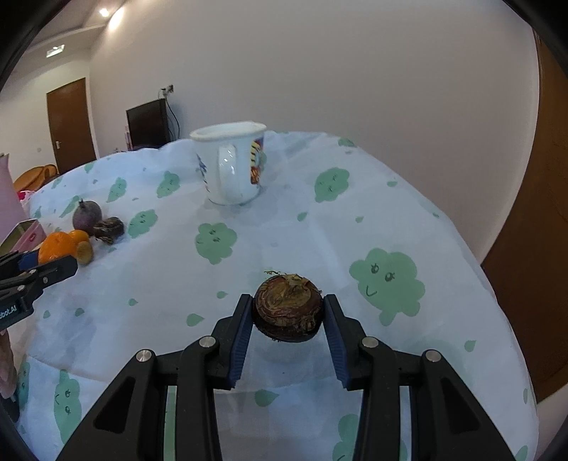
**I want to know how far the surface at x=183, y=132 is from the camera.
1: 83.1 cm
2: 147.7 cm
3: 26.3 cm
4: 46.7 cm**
2

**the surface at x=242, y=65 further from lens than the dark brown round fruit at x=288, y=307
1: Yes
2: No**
1

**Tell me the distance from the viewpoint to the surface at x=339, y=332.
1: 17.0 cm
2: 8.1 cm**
2

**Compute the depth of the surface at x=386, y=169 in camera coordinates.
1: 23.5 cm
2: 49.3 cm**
1

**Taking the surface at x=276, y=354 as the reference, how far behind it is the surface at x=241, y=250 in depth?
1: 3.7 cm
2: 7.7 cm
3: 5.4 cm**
2

